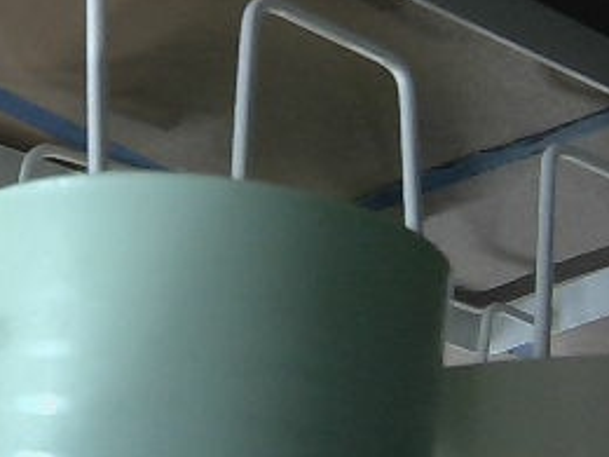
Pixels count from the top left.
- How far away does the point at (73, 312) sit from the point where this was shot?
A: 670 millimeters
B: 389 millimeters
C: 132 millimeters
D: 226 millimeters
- C
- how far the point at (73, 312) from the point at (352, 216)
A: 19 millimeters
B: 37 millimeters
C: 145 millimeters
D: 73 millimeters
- B
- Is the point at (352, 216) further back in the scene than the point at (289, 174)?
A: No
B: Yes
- A
